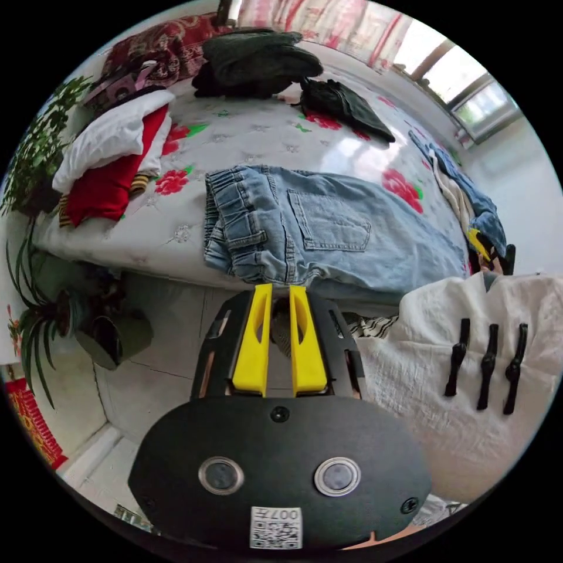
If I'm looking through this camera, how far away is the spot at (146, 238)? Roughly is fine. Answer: 21 cm
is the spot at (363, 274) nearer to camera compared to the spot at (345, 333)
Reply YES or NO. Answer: NO
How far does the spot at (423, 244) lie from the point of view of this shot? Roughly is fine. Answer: 29 cm
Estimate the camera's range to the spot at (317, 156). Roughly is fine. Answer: 30 cm
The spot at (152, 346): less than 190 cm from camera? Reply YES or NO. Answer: YES
